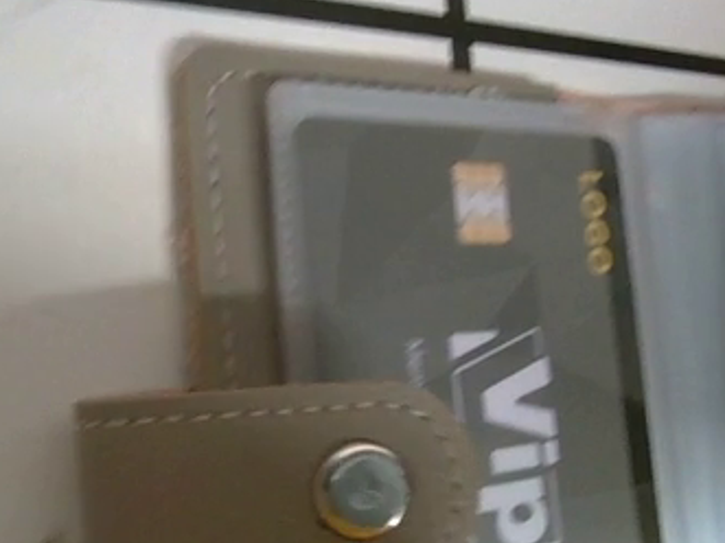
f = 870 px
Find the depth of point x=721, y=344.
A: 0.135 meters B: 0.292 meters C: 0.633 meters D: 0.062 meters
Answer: A
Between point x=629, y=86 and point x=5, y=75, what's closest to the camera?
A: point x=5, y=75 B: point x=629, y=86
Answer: A
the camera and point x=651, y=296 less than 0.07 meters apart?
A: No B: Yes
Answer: A
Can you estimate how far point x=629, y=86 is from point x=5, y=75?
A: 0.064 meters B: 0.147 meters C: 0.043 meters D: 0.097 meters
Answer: D
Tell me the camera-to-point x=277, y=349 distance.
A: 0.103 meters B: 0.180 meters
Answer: A
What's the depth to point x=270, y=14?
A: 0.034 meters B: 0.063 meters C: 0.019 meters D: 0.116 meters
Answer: D
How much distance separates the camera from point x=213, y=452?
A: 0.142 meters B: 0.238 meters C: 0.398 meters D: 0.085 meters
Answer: D
